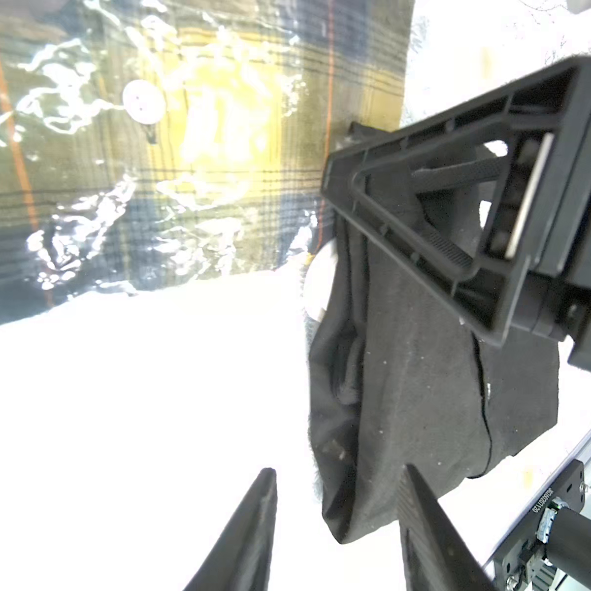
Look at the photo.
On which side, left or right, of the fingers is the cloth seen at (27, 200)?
Left for the cloth seen at (27, 200).

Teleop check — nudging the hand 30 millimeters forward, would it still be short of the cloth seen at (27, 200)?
Yes.

